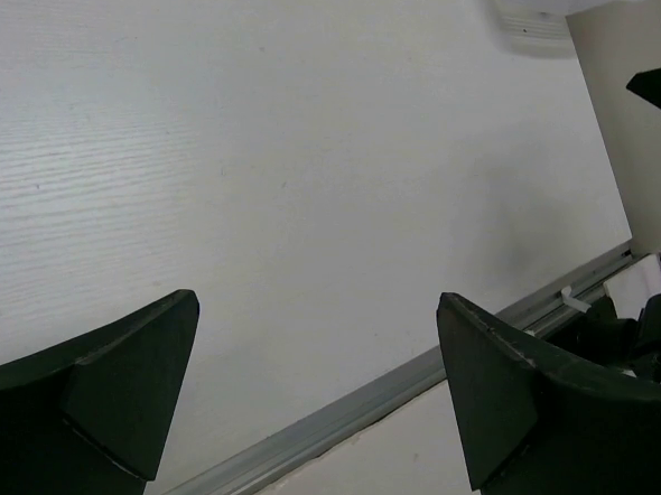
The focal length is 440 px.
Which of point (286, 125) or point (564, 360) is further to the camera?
point (286, 125)

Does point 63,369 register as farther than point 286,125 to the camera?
No

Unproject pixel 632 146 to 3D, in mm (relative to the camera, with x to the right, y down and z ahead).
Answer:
(487, -164, 703)

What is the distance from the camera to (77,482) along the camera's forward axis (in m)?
0.082

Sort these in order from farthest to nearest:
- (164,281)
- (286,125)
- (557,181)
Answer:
(557,181) → (286,125) → (164,281)

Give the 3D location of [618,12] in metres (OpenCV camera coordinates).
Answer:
(0.449, -0.365, 0.680)

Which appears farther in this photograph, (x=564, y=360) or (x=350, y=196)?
(x=350, y=196)

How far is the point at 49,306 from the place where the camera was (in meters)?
0.264

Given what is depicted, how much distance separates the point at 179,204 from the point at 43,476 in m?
0.261

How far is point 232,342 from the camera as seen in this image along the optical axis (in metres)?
0.322

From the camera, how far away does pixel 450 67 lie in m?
0.517

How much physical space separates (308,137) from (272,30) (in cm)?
9.8

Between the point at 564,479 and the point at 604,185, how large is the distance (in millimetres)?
739

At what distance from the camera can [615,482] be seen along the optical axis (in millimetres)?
60

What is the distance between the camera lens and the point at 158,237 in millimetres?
306

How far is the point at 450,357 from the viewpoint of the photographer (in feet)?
0.440

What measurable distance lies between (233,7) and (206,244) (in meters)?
0.205

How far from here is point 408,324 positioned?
0.418 meters

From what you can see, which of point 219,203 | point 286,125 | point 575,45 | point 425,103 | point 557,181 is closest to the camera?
point 219,203

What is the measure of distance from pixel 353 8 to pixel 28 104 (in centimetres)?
31.3

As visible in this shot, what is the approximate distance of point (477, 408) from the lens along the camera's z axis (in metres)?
0.109

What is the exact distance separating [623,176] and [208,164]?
68.9 centimetres

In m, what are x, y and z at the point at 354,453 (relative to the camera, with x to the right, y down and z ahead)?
(0.020, 0.169, 0.359)
